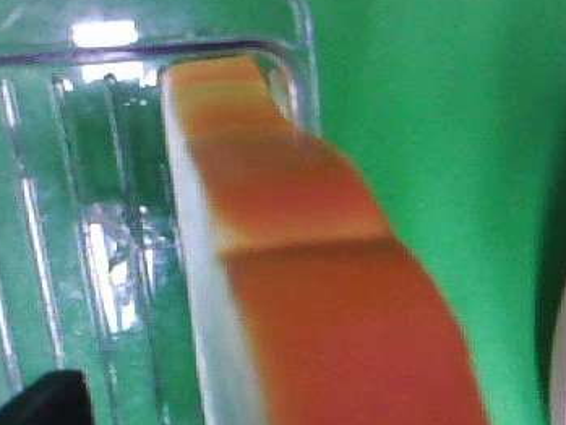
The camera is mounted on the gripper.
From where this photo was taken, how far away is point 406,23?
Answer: Estimated at 7.1 inches.
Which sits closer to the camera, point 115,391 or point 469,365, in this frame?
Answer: I'd say point 469,365.
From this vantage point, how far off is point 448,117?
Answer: 7.4 inches, roughly.
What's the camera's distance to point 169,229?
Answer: Close to 7.4 inches.
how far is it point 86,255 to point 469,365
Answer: 5.4 inches or so.
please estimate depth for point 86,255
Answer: It's roughly 7.4 inches from the lens.
